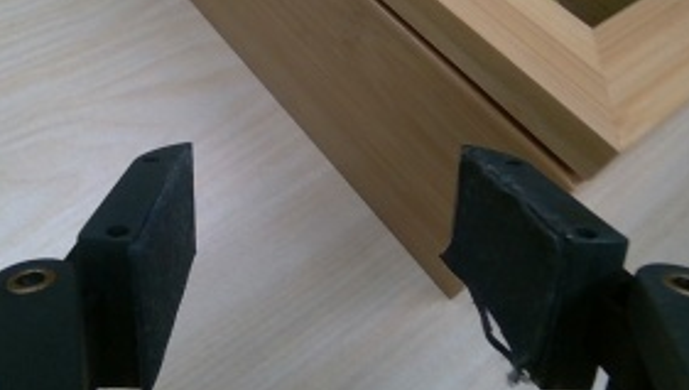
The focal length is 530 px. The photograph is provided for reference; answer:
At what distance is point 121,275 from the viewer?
0.227 feet

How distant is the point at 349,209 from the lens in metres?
0.189

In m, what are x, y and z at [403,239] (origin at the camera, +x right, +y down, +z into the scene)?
(0.019, 0.014, 0.183)

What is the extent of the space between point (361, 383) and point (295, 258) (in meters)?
0.043

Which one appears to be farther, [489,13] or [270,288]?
[270,288]

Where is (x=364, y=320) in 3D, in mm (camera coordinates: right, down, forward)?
(5, 39, 172)

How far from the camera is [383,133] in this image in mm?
161

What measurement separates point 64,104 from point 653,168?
0.230 meters

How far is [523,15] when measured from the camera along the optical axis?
0.399 feet

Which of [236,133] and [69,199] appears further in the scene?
[236,133]

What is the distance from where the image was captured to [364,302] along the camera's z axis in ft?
0.573

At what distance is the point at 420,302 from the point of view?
17.8 centimetres

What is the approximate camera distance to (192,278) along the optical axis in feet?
0.549

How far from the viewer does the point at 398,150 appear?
6.28 inches

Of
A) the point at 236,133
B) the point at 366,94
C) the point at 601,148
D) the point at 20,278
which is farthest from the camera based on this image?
the point at 236,133

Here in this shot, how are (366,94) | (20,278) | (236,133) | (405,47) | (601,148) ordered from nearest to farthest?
1. (20,278)
2. (601,148)
3. (405,47)
4. (366,94)
5. (236,133)

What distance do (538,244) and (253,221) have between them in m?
0.117

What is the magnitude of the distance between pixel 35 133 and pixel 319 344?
0.411ft

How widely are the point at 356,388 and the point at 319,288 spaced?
0.104ft

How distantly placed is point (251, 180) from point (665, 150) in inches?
6.60

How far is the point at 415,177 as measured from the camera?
16.0 cm

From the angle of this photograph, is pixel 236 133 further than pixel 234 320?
Yes

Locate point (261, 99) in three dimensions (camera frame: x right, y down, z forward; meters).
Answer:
(-0.033, -0.038, 0.206)
